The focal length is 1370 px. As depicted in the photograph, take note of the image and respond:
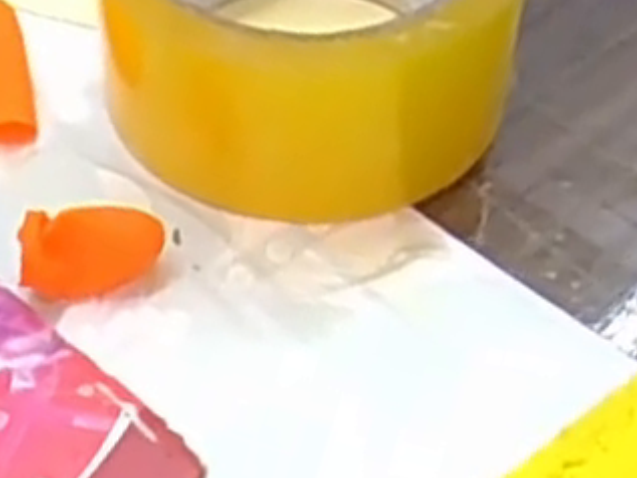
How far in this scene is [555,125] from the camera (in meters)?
0.359

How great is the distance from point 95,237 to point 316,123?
5.8 cm

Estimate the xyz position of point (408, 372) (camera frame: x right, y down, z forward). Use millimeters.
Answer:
(20, 30, 305)

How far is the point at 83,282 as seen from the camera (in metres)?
0.308

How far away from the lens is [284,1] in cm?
39.0

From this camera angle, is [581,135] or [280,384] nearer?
[280,384]

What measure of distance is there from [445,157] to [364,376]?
0.066 m

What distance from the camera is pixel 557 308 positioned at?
0.319 meters

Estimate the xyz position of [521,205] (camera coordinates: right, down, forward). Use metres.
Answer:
(0.049, -0.008, 0.340)

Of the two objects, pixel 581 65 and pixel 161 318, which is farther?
pixel 581 65

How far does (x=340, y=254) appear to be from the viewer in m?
0.328

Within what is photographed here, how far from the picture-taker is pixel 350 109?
31.9 cm

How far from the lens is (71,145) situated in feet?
1.152

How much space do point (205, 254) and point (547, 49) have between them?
117mm

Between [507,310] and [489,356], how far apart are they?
0.047ft

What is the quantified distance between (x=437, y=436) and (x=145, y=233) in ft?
0.264

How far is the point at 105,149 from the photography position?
350 mm

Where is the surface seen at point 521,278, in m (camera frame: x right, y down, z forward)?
(0.047, 0.009, 0.325)

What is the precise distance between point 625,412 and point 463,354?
48mm

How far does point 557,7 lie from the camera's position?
0.392 meters
